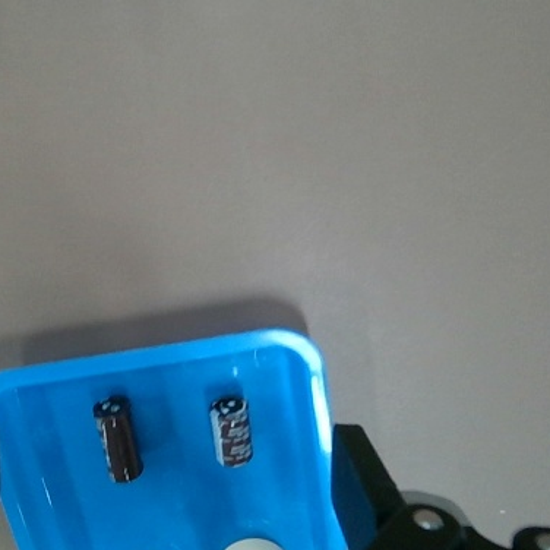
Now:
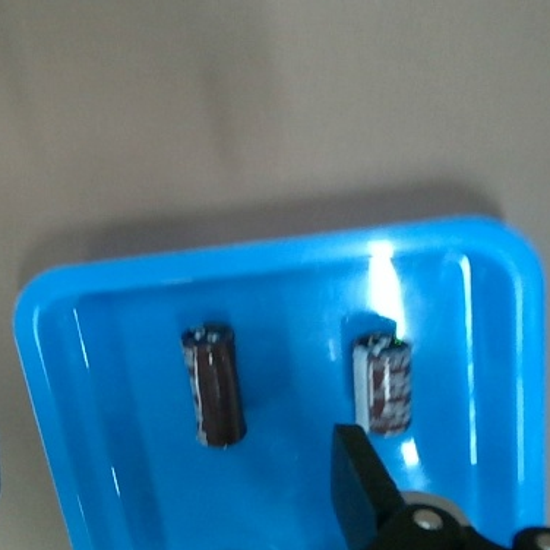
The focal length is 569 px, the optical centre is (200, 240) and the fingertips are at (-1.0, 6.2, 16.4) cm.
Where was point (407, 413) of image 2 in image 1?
[248, 450]
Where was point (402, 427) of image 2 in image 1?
[246, 460]
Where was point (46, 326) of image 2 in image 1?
out of view
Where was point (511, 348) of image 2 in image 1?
[311, 408]
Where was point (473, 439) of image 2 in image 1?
[297, 465]
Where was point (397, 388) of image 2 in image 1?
[238, 435]
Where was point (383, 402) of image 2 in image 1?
[231, 445]
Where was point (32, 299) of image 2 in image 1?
out of view
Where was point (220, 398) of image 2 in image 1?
[123, 450]
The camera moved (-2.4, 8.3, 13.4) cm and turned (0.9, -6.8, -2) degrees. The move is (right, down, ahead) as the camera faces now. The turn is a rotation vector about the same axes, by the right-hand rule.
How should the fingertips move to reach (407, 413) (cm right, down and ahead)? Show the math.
Same point in image 1: (248, 450)
Lens distortion: small
Without the rotation = (248, 450) rotated by (-0.9, 6.8, 2) degrees = (310, 467)
Parallax in x = 310 − 407 = -97 px
Pixels from centre = 310 − 200 = 110 px
Depth = (focal length × move right − pixels from centre × move ahead) ÷ parallax = (569 × (-2.4) − 110 × 13.4) ÷ (-97) = (-1365.6 − 1474) ÷ (-97) = -2839.6 ÷ (-97) = 29.3 cm
Right of the camera = (x − centre x) × depth ÷ focal length = (407 − 200) × 29.3 ÷ 569 = 10.7 cm
Down from the camera = (y − centre y) × depth ÷ focal length = (413 − 240) × 29.3 ÷ 569 = 8.9 cm
Offset = (right, down, depth) − fingertips = (10.7, 8.9, 29.3) − (-1.0, 6.2, 16.4) = (11.7, 2.7, 12.9) cm
Between the fingers? no
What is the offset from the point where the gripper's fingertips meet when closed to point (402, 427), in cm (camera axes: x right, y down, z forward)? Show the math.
Same point in image 1: (246, 460)
Lens distortion: small
Without the rotation = (246, 460) rotated by (-0.9, 6.8, 2) degrees = (307, 477)
Parallax in x = 307 − 402 = -95 px
Pixels from centre = 307 − 200 = 107 px
Depth = (focal length × move right − pixels from centre × move ahead) ÷ parallax = (569 × (-2.4) − 107 × 13.4) ÷ (-95) = (-1365.6 − 1433.8) ÷ (-95) = -2799.4 ÷ (-95) = 29.5 cm
Right of the camera ≈ 10.6 cm
Down from the camera ≈ 9.8 cm
Offset = (right, down, depth) − fingertips = (10.6, 9.8, 29.5) − (-1.0, 6.2, 16.4) = (11.6, 3.6, 13.1) cm
Between the fingers? no
